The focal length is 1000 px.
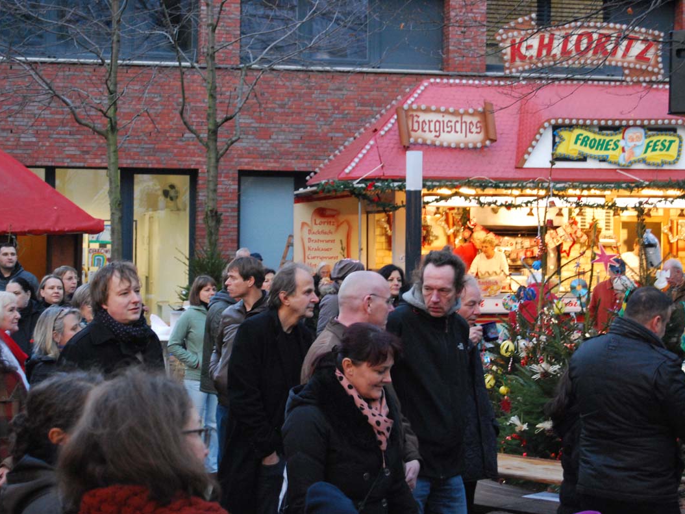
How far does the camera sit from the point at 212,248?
14522mm

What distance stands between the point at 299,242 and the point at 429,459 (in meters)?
12.7

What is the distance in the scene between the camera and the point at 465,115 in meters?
16.5

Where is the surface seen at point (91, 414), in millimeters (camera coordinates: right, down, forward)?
(-631, 396, 2522)

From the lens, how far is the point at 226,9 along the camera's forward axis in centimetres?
1924

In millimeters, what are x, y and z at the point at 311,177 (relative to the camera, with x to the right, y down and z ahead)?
(-554, -1449, 18158)

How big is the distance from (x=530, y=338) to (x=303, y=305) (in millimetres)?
3779

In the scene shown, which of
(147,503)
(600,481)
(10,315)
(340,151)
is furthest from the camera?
(340,151)

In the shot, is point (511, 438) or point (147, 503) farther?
point (511, 438)

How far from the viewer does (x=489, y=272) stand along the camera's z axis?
16.1 meters

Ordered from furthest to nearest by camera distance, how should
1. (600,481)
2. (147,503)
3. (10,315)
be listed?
(10,315)
(600,481)
(147,503)

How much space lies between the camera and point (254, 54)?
1971cm

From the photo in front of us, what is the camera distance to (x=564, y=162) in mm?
16348

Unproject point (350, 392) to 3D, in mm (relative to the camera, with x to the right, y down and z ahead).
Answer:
(33, 536, 3955)

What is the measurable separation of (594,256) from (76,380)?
10.1 meters

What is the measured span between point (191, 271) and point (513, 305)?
6.41 meters

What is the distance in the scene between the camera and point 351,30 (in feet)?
65.1

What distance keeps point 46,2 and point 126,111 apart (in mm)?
2577

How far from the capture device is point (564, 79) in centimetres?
806

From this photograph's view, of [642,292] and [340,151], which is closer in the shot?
[642,292]

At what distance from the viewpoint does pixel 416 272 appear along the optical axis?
555 centimetres

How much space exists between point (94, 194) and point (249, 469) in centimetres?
1505

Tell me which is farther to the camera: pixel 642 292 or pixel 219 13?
pixel 219 13
